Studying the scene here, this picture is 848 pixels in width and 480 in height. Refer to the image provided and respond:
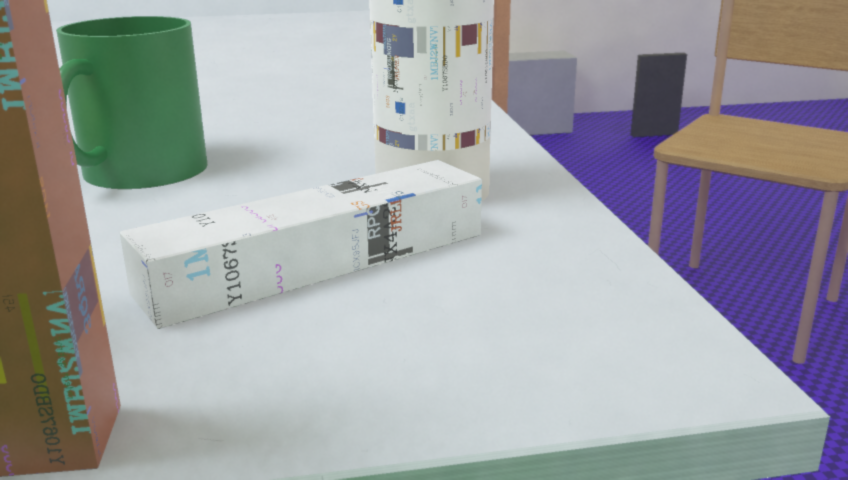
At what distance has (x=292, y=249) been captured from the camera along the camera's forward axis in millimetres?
419

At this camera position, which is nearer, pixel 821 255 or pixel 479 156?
pixel 479 156

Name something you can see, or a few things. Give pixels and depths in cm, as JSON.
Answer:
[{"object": "mug", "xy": [133, 100], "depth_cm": 54.7}]

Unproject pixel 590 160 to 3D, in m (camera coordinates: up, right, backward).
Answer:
(0.324, 0.679, -3.408)

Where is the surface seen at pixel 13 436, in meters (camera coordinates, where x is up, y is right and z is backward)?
(-0.068, -0.142, -0.289)

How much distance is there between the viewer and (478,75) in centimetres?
50.4

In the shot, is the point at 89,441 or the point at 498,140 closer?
the point at 89,441

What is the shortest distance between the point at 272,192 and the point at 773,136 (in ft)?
6.03

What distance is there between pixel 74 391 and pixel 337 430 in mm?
95

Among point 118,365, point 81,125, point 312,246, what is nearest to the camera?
point 118,365

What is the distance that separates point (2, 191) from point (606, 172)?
3.14 metres

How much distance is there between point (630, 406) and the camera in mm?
331

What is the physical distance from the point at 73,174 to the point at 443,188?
0.22 meters

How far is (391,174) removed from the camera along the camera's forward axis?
1.585 ft

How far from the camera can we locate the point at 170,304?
390mm

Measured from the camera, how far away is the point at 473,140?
20.39 inches

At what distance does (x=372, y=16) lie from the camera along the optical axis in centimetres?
50.3

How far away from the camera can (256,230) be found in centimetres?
40.8
